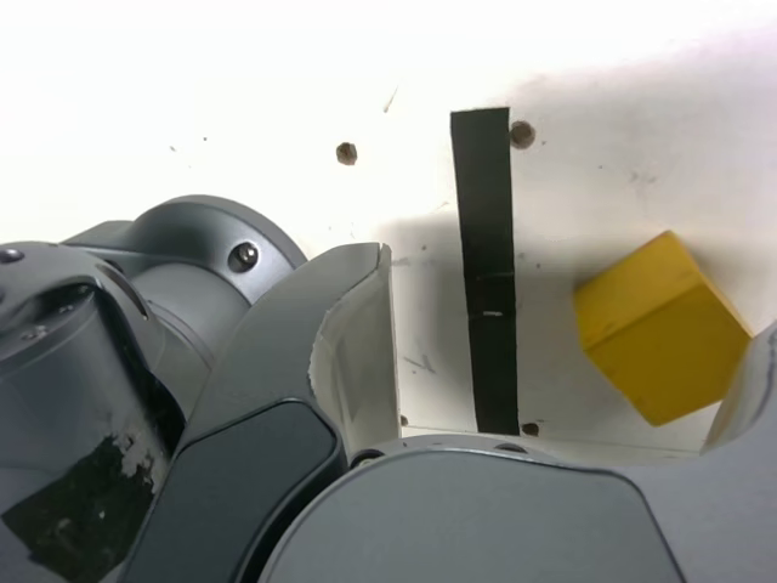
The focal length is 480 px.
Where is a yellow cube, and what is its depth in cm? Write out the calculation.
Position in the image: (659, 328)
Opposite edges: (610, 267), (715, 401)
Apparent size = sqrt((715 - 610)**2 + (401 - 267)**2) = 170 px
Actual size ~ 5.4 cm
Distance = focal length * actual size / apparent size = 480 * 5.4 / 170 = 15.2 cm
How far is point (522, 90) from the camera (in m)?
0.15
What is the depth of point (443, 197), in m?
0.18
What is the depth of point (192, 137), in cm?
19.5
